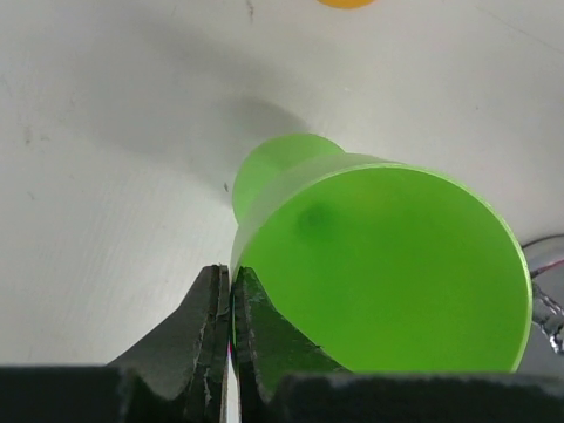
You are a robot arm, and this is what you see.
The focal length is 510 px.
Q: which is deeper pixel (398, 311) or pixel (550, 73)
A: pixel (550, 73)
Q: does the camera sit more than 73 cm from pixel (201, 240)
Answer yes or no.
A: No
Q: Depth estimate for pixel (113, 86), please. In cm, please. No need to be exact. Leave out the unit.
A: 32
